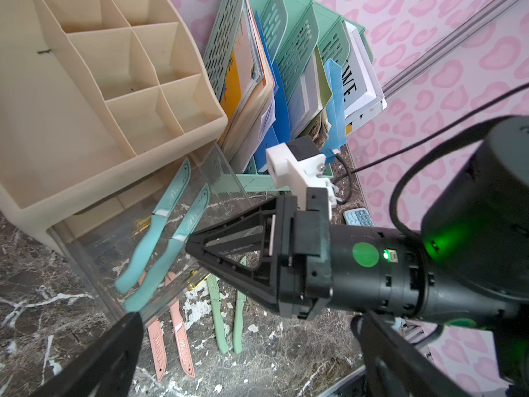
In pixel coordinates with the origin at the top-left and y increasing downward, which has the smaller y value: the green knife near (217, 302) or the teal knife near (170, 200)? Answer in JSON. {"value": "the teal knife"}
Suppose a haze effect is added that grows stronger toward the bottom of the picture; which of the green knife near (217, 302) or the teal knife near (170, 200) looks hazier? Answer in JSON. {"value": "the green knife"}
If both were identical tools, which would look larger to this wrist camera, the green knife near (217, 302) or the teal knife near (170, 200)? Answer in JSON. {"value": "the teal knife"}
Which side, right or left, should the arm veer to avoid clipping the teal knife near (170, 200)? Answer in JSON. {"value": "right"}
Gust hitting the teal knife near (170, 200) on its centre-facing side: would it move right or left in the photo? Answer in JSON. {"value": "left"}
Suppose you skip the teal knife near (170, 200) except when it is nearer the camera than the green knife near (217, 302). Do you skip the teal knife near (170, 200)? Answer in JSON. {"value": "no"}
